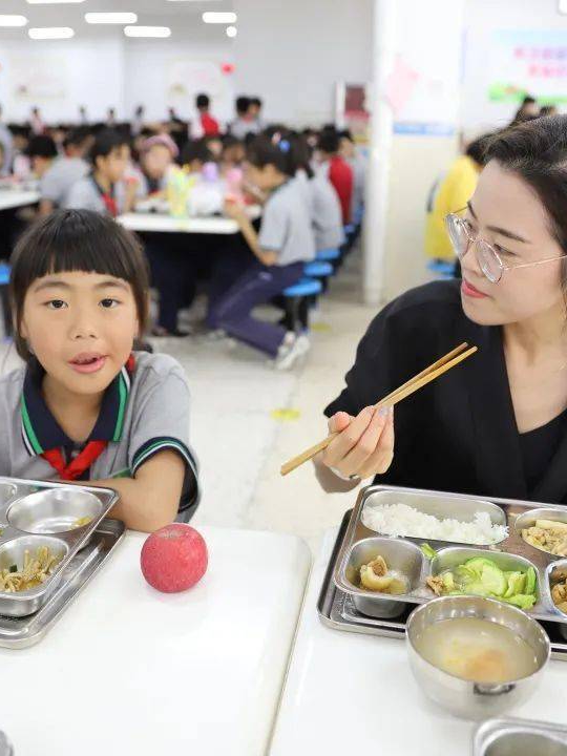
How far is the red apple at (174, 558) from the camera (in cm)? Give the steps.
Edges: (174, 523), (174, 594)
Actual span ≈ 10.0 cm
Span in pixels = 594 - 523 = 71 px
Focal length ≈ 720 px
Distance from the camera = focal length · actual span / span in pixels = 720 · 10.0 / 71 = 101.4 cm
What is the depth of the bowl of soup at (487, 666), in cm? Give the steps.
Edges: (408, 656), (549, 656)
Actual span ≈ 17.1 cm
Span in pixels = 549 - 408 = 141 px
Distance from the camera = focal length · actual span / span in pixels = 720 · 17.1 / 141 = 87.3 cm
